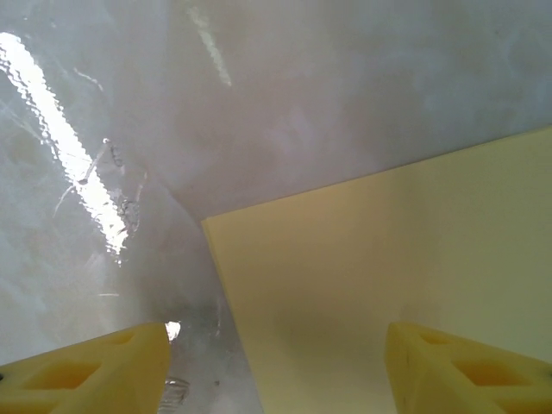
From where this photo was taken, how far away is point (176, 398)?
Options: 11.2 centimeters | 3.0 centimeters | 5.8 centimeters
Answer:
11.2 centimeters
Report the depth value at point (529, 74).
Options: 9.7 centimeters | 5.3 centimeters
Answer:
9.7 centimeters
How far off is point (293, 267) from whoever took this picture?
Options: 5.5 centimeters | 10.5 centimeters
Answer:
10.5 centimeters
the depth at point (335, 316)?
Options: 45.2 centimeters | 91.6 centimeters | 22.3 centimeters | 11.0 centimeters
Answer:
11.0 centimeters
Estimate, in the real 3D scene, the distance from point (360, 74) to point (293, 267).
Options: 3.6 centimeters | 5.9 centimeters | 2.2 centimeters
Answer:
5.9 centimeters
Give the depth of point (176, 201) relative to the camera.
Options: 9.7 centimeters | 5.4 centimeters | 3.0 centimeters | 1.7 centimeters
Answer:
9.7 centimeters
How far away does point (360, 74) sit from the point where this was shot?
Options: 5.3 centimeters | 9.2 centimeters
Answer:
9.2 centimeters
Say the depth of point (294, 21).
Options: 8.8 centimeters | 5.3 centimeters
Answer:
8.8 centimeters
